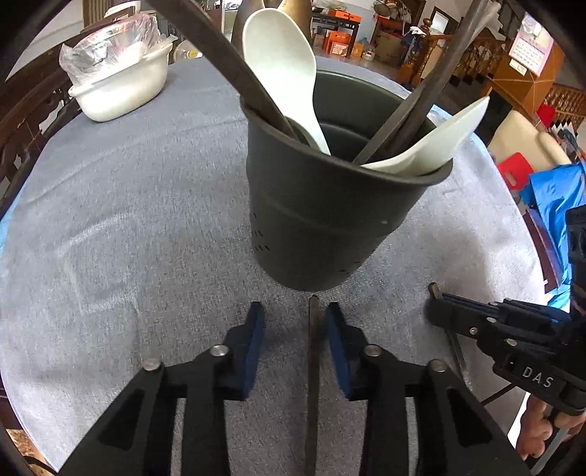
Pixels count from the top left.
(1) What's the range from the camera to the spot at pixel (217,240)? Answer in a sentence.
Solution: It's 5.6 inches away.
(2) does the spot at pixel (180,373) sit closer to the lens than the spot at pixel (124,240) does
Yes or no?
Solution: yes
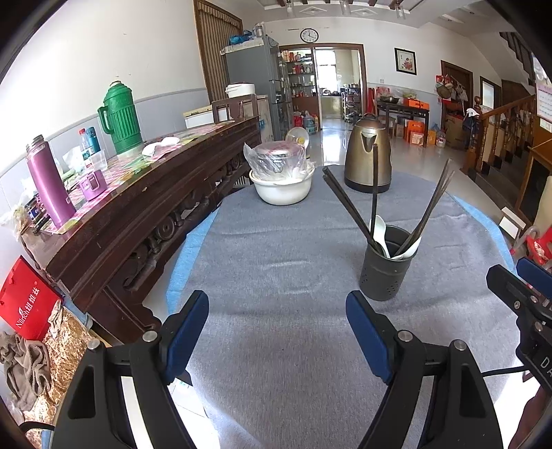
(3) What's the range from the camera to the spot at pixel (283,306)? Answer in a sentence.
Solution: It's 13.0 inches away.
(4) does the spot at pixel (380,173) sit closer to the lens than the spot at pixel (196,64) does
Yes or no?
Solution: yes
